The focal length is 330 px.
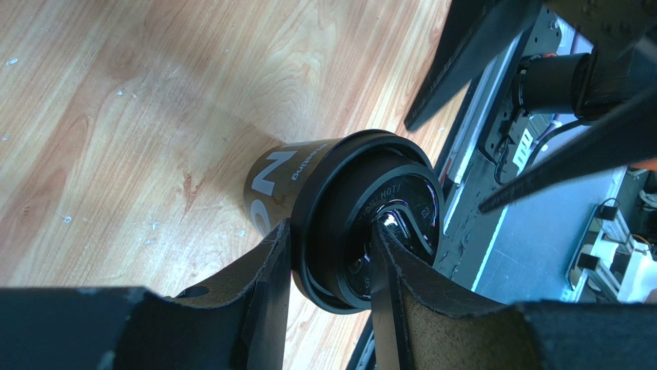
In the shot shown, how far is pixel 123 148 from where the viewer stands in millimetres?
176

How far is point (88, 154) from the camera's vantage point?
16.7 cm

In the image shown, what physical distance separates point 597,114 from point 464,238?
17.8 cm

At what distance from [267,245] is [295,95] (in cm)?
14.6

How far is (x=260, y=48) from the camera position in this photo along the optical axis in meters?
0.209

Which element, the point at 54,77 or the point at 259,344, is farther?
the point at 54,77

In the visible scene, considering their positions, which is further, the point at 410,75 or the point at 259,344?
the point at 410,75

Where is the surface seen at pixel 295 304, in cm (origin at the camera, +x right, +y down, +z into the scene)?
(-3.0, 9.3, 26.4)

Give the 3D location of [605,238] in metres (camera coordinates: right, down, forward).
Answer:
(0.585, 0.108, 0.707)

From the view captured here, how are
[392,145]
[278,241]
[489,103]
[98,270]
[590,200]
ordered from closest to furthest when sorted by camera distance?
[278,241] → [392,145] → [98,270] → [489,103] → [590,200]

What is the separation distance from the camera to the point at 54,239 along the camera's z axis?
0.542 feet

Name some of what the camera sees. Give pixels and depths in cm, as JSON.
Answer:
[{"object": "cup", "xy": [287, 179], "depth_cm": 16.1}]

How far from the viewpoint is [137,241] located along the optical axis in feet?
0.618

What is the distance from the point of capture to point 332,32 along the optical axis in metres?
0.238

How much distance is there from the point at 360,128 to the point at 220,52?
119mm

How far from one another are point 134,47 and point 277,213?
0.374 feet

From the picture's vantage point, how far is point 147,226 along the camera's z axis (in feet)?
0.623

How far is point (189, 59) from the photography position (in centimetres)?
18.7
